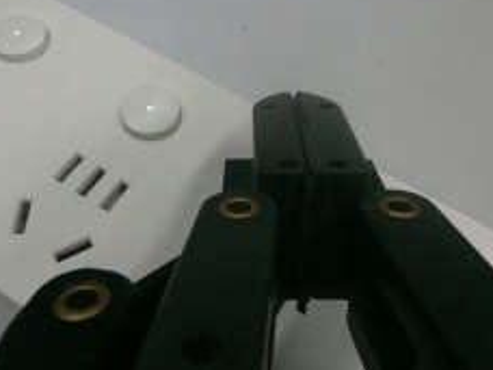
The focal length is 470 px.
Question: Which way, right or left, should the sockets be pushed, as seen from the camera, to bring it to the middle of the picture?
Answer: right

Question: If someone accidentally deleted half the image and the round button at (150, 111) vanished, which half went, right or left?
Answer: left

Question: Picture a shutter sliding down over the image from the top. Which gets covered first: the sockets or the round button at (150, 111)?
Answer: the round button

